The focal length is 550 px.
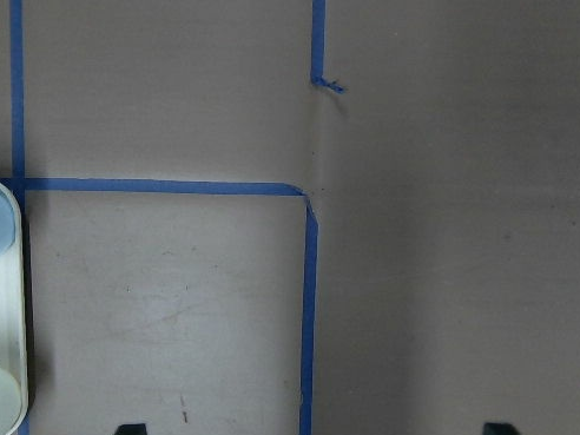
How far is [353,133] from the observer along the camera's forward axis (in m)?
0.442

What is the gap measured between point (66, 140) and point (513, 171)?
36.1 cm

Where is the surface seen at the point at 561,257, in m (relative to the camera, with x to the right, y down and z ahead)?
(0.222, 0.033, 0.450)

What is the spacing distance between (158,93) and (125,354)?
0.711 ft

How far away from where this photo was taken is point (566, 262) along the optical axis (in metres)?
0.450

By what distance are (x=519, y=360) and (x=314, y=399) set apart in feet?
0.570

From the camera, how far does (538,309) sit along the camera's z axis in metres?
0.452

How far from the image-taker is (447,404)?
17.99 inches

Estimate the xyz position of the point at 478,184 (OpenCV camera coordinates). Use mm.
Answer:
(151, -26, 446)

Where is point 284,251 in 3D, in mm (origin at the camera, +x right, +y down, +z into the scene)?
(-4, 28, 448)

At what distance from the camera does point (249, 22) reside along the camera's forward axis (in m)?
0.437

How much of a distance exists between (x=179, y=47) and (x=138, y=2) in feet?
0.155

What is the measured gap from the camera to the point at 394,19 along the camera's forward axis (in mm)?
438

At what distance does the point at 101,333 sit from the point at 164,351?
5.5 centimetres

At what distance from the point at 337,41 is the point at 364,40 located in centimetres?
2.1

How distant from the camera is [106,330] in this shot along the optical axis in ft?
1.480

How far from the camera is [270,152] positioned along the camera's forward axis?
44.3 centimetres

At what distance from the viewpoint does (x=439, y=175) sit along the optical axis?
1.460 ft
